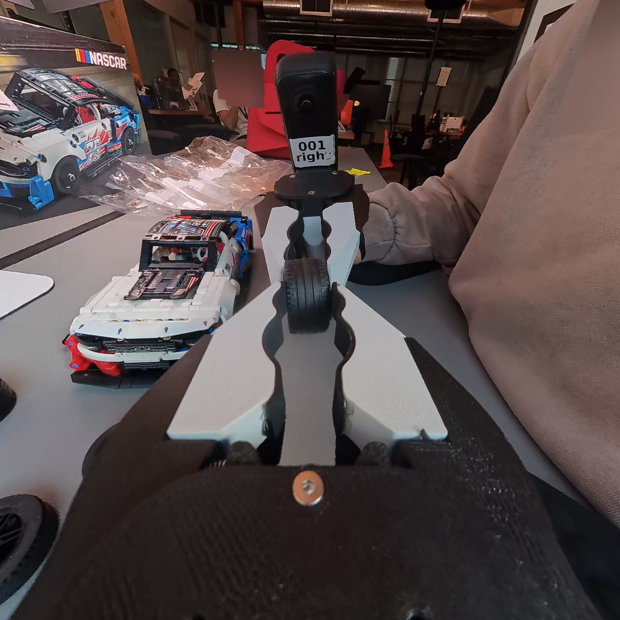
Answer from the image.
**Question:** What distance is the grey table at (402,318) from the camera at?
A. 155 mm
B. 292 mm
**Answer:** B. 292 mm

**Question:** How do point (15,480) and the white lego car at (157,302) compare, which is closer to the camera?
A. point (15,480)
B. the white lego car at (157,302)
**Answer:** A. point (15,480)

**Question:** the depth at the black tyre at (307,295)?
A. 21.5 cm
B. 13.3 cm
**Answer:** B. 13.3 cm

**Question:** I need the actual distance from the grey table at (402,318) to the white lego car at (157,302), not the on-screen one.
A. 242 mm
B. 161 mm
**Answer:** A. 242 mm

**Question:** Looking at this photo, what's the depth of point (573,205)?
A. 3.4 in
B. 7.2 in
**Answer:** B. 7.2 in

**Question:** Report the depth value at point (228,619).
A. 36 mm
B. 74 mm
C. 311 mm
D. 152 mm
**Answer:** A. 36 mm

